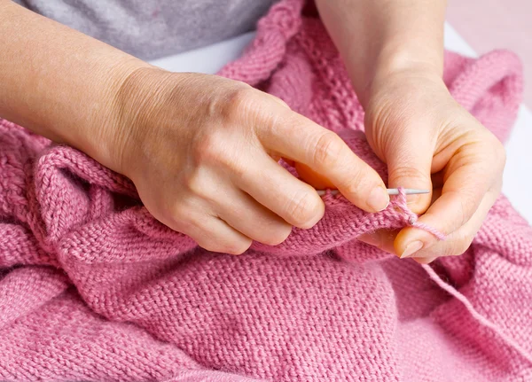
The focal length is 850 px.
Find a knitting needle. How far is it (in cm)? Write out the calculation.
Location: (387, 190)
Opposite edges: (317, 191), (429, 191)
Apparent size = 429 − 317 = 112 px
Physical size ≈ 6.6 cm
Distance from the camera = focal length × physical size / apparent size = 850 × 6.6 / 112 = 50.1 cm
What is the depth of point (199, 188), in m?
0.501
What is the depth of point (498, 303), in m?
0.607
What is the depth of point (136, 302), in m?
0.562
